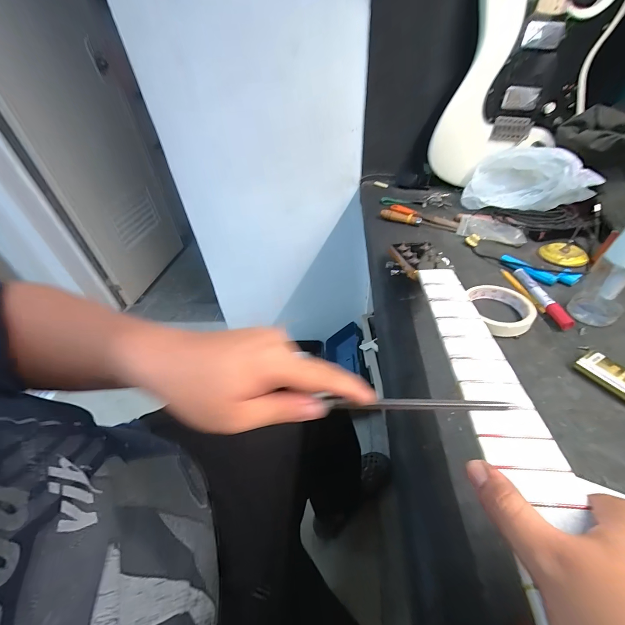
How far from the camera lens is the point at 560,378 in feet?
1.134

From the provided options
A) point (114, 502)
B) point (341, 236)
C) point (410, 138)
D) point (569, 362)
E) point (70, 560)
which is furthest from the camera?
point (341, 236)

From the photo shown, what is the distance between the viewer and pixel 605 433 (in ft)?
0.965

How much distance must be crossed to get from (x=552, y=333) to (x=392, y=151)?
709mm

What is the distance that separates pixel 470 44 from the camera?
65.0 centimetres

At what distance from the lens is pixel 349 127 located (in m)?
0.817

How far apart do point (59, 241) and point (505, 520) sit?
161.7 cm

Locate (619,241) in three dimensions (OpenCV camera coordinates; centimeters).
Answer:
(37.0, -8.6, 34.6)

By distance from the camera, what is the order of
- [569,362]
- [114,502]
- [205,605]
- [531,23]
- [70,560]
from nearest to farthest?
[70,560] → [114,502] → [205,605] → [569,362] → [531,23]

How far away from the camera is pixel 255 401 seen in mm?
207

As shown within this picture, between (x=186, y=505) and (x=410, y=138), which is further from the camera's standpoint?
(x=410, y=138)

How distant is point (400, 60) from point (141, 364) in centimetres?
89.1

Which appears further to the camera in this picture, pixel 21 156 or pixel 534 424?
pixel 21 156

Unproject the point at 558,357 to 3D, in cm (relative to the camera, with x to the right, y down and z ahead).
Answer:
(31.4, 5.7, 36.6)

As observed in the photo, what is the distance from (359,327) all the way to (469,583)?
39.36 inches

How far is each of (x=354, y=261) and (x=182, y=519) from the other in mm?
917

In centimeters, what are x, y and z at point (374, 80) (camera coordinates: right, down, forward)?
(16.1, -59.9, 74.1)

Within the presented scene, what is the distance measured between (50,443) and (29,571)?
79mm

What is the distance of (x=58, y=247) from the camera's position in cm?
120.3

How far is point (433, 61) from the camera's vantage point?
2.320ft

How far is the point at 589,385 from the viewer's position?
0.333m

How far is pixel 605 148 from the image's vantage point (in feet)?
1.813

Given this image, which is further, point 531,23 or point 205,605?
point 531,23
